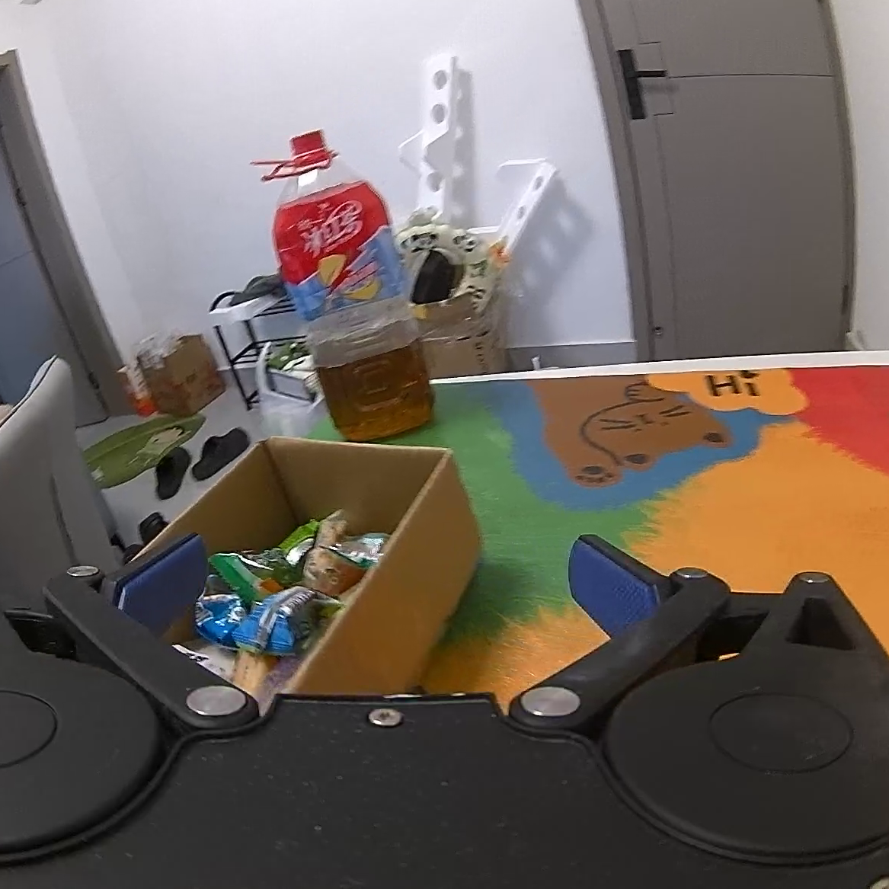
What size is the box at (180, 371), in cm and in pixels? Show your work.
Physical size ≈ 31.3 cm
Edges: (171, 349), (197, 411)
Apparent size = √((197 − 171)² + (411 − 349)²) = 67 px
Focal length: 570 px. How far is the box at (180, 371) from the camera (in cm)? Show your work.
Distance from the camera = focal length × physical size / apparent size = 570 × 31.3 / 67 = 266.3 cm
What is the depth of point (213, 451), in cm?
207.2
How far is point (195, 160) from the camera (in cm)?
213.7
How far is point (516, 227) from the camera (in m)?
1.71
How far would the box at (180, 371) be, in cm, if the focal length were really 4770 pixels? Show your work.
Distance from the camera = focal length × physical size / apparent size = 4770 × 31.3 / 67 = 2228.4 cm
